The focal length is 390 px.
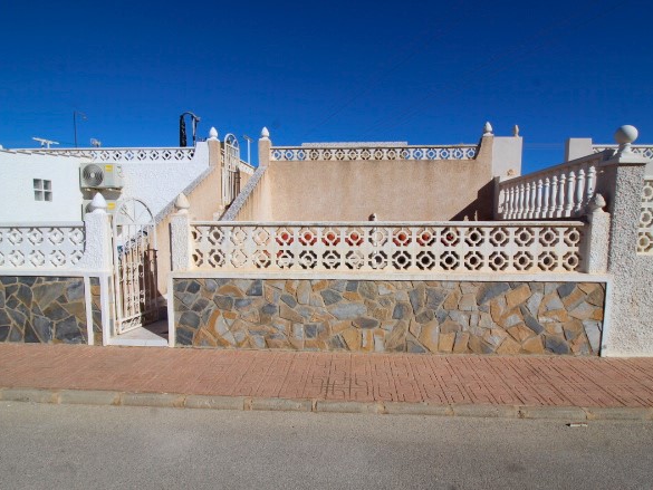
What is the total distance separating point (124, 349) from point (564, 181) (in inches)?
260

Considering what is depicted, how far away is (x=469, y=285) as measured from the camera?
190 inches

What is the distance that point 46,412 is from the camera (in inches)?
148

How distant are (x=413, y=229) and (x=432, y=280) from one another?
69cm

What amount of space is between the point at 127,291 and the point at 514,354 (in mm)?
5580

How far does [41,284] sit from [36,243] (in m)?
0.57

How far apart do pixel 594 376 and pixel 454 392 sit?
1721mm

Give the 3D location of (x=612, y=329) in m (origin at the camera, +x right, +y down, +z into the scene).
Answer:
(3.58, 1.06, 4.80)

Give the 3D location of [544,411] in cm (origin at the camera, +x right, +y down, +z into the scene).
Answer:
(203, 155, 358)

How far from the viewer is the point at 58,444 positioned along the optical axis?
3200 mm

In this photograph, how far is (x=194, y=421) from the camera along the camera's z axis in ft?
11.7

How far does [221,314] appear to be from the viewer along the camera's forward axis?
5151mm

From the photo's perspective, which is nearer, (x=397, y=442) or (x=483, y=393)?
(x=397, y=442)

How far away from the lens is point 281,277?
5.02 m

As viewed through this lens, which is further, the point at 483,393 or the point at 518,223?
the point at 518,223

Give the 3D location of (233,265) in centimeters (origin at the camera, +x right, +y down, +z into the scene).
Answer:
(-124, 27, 518)

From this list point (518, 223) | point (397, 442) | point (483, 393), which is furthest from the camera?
point (518, 223)

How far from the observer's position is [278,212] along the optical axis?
10.1 meters

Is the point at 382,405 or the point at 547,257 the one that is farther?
the point at 547,257

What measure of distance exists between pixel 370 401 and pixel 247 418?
1.18 meters

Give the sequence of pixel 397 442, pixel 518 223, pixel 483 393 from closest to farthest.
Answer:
pixel 397 442
pixel 483 393
pixel 518 223

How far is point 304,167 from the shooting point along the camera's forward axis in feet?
32.5

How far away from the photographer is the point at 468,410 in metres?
3.61
